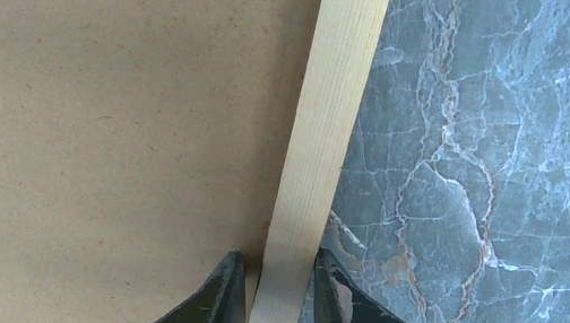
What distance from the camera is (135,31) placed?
5.22 inches

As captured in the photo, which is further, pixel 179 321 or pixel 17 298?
pixel 17 298

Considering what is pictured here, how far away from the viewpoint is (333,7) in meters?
0.119

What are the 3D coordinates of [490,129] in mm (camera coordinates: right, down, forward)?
(56, -9, 134)

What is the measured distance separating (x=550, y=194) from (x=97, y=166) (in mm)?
133

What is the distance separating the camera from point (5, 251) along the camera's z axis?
0.542 feet

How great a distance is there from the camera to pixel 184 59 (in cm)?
13.4

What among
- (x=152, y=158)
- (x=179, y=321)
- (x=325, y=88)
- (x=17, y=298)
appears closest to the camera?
(x=179, y=321)

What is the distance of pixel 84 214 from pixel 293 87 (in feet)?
0.260

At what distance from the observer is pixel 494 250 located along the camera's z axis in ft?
0.476

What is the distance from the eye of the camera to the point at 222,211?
0.149 metres

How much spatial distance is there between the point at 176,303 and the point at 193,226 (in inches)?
1.26

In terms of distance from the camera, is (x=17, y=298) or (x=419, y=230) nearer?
(x=419, y=230)

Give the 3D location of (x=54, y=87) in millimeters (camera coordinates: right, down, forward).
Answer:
(-66, -21, 142)

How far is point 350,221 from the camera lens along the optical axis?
15.0cm

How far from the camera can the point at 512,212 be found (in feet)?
0.461

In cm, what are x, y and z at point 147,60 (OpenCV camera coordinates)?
(-3.7, -2.7, 13.5)

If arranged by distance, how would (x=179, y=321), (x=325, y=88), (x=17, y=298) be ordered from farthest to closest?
(x=17, y=298) → (x=325, y=88) → (x=179, y=321)

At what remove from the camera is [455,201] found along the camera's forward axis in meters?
0.142

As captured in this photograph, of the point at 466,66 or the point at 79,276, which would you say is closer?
the point at 466,66

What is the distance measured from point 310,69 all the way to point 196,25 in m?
0.032

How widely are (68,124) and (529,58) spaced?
12.9cm

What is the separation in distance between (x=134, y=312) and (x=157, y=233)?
0.115 ft
